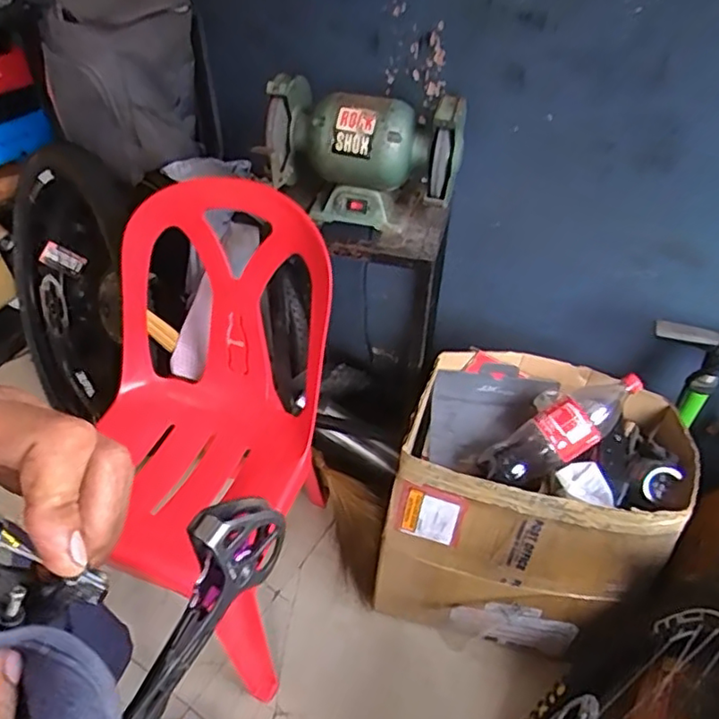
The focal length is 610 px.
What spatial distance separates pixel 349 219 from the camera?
100.3 cm

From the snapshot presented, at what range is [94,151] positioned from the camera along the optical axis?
1.236m

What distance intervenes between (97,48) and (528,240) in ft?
2.800

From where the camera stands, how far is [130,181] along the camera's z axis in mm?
1245

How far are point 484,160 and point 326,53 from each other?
13.61 inches

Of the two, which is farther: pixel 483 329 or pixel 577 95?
pixel 483 329

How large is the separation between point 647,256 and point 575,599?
1.922ft

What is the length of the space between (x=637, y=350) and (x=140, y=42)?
3.495 feet

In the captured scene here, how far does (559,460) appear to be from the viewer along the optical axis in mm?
1003

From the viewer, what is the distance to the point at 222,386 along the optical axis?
1.121 meters

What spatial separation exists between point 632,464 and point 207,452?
0.749 meters

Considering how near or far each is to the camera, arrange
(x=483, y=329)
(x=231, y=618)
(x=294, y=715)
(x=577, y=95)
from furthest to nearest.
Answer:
(x=483, y=329) → (x=294, y=715) → (x=231, y=618) → (x=577, y=95)

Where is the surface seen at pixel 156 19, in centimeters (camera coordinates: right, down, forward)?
(-37.3, -62.3, 111.0)

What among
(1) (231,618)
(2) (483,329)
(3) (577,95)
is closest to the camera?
(3) (577,95)

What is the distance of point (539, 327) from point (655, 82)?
498mm

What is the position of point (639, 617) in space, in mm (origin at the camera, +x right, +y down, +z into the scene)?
(510, 470, 1103)

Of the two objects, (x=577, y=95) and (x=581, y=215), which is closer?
(x=577, y=95)

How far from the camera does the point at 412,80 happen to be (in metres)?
1.015

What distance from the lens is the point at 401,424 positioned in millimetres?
1446

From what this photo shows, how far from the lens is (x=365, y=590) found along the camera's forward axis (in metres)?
1.270

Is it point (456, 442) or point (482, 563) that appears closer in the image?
point (482, 563)

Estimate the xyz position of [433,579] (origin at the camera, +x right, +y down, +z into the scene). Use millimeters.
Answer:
(130, 388, 1072)

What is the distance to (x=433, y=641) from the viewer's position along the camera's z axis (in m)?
1.201
